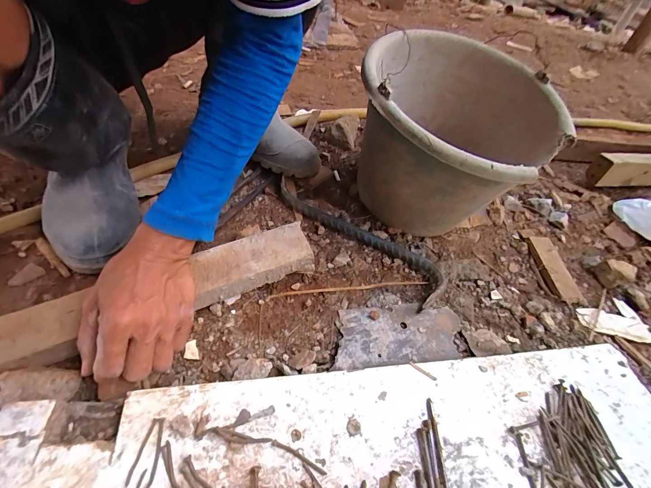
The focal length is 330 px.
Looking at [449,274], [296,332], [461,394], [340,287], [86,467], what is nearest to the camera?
[86,467]

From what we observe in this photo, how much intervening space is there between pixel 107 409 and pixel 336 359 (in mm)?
222

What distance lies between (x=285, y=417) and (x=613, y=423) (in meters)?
0.31

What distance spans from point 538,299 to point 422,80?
37.7cm

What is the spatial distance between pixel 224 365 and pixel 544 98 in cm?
50.7

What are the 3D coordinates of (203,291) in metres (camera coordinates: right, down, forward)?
(-0.134, 0.052, 0.359)

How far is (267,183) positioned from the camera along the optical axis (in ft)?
1.77

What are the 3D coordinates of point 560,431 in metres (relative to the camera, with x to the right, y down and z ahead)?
(0.214, 0.170, 0.298)

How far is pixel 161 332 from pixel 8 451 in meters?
0.13

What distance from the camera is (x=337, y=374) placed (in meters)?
0.32

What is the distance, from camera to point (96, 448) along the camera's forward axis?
0.869 ft

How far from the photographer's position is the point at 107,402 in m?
0.31

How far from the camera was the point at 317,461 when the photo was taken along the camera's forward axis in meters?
0.27

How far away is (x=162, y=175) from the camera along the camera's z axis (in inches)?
20.24

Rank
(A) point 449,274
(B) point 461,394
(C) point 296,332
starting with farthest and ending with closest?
(A) point 449,274
(C) point 296,332
(B) point 461,394

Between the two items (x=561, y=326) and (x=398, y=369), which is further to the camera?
(x=561, y=326)

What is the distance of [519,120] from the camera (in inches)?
17.72

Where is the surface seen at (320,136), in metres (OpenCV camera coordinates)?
(-0.009, -0.201, 0.612)

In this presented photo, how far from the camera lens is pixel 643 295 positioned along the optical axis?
20.10 inches

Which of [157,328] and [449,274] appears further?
[449,274]

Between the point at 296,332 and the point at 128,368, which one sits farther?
the point at 296,332

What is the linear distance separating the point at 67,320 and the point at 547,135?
0.58 m

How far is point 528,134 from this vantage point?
43.5cm
